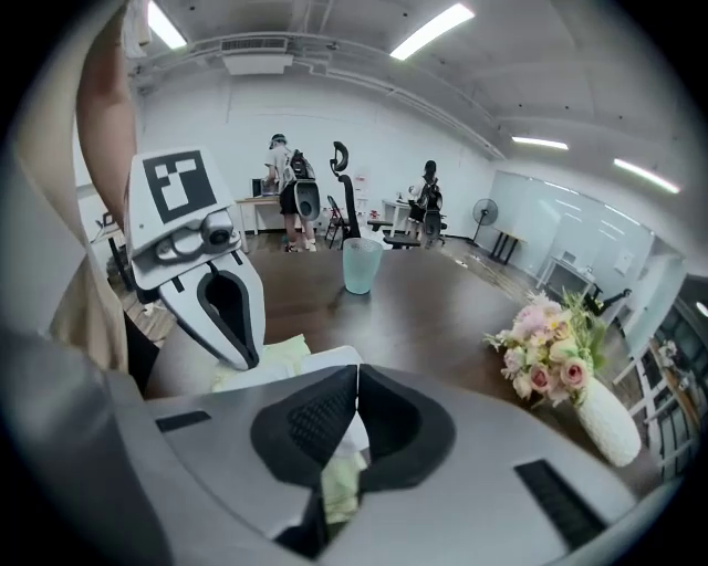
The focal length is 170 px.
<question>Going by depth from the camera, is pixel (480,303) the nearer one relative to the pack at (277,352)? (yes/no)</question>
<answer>no</answer>
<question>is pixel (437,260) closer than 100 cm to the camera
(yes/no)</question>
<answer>yes</answer>
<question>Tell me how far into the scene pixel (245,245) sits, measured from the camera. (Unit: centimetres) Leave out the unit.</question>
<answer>220.1</answer>
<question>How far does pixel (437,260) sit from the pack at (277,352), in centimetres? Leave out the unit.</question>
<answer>58.9</answer>
